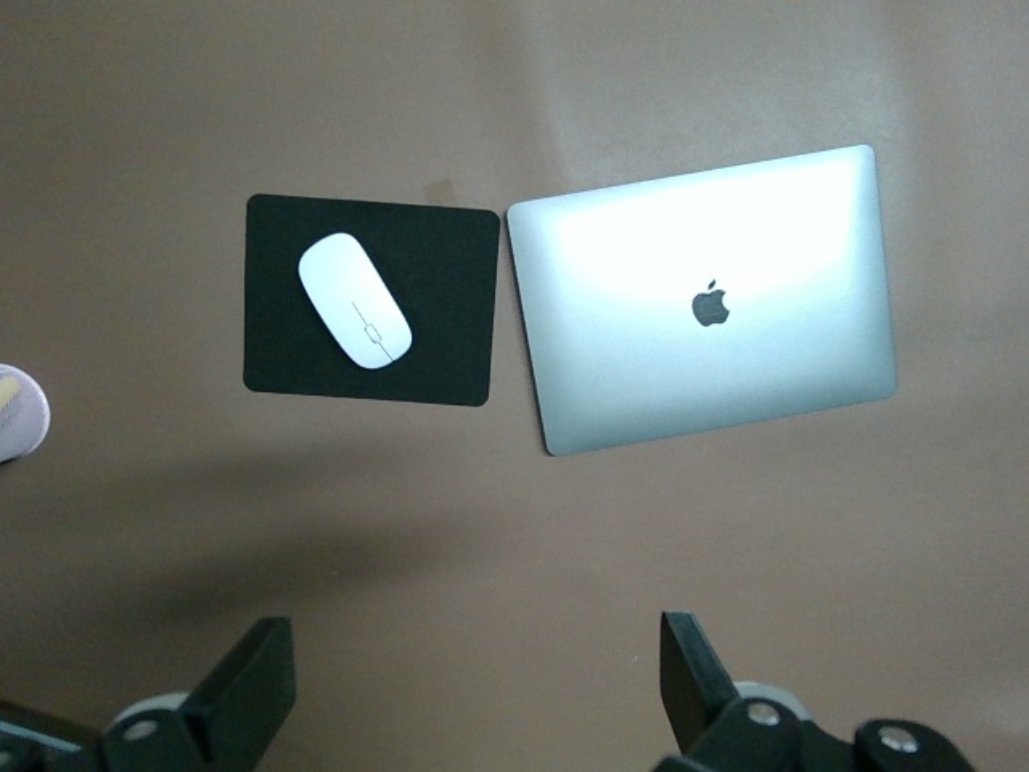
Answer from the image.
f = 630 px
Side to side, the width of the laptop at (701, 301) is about 0.210 m.
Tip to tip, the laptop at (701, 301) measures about 0.302 m.
